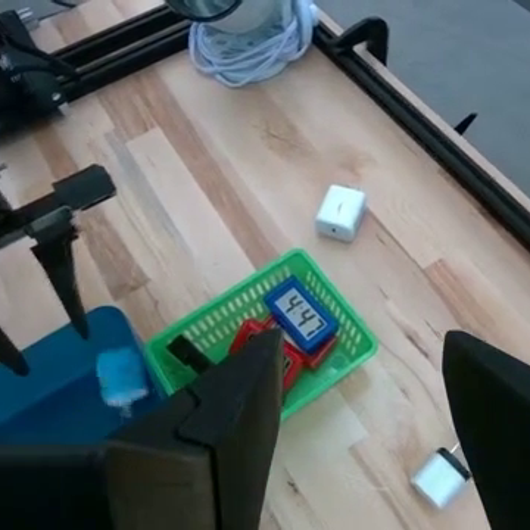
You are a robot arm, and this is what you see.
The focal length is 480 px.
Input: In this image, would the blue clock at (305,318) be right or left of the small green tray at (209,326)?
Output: Right
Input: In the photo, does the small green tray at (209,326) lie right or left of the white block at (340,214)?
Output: Left
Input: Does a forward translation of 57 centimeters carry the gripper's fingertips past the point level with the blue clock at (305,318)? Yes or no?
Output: Yes
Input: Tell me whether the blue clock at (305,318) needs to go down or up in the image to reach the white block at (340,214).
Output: Up
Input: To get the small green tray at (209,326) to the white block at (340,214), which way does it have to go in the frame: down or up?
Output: Up
